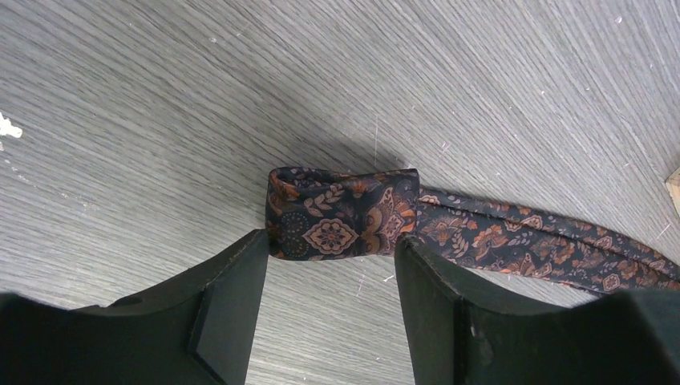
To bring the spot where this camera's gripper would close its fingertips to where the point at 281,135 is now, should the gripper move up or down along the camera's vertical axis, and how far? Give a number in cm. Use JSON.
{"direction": "up", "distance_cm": 4.5}

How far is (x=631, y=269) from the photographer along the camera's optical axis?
28.2 cm

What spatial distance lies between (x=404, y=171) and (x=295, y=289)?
0.299 feet

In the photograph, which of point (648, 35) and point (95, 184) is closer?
point (95, 184)

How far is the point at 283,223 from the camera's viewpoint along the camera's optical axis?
14.2 cm

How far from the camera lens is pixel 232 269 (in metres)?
0.101

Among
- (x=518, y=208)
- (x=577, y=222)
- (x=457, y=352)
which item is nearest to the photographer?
(x=457, y=352)

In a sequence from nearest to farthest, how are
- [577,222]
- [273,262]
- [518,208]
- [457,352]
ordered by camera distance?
1. [457,352]
2. [273,262]
3. [518,208]
4. [577,222]

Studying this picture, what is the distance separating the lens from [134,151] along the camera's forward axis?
0.449 feet

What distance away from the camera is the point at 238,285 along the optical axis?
107mm

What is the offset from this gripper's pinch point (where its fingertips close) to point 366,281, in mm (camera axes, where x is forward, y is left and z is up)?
(59, -22, -33)

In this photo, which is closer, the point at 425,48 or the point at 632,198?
the point at 425,48

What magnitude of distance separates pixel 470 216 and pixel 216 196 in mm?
137

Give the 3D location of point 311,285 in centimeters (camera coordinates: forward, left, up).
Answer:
(19.6, 1.4, -5.0)

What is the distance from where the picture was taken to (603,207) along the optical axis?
0.250 m

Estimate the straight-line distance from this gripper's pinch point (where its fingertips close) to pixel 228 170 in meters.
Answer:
0.053

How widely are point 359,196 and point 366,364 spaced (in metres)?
0.153

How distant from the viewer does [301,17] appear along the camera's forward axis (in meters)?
0.134

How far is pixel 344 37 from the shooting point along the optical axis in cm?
14.3

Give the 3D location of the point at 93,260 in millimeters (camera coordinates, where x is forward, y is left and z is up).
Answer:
(151, 106, -28)

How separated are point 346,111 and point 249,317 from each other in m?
0.095

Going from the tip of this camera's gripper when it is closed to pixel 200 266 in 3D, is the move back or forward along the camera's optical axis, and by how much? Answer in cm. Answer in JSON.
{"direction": "back", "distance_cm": 4.8}

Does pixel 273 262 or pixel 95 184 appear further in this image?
pixel 273 262

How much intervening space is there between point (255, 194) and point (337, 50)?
0.073 m

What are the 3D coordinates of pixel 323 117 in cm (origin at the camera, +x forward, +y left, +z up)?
(15.5, 0.5, 3.5)

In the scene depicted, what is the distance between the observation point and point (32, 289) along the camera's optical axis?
14.8 centimetres

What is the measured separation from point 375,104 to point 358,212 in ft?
0.168
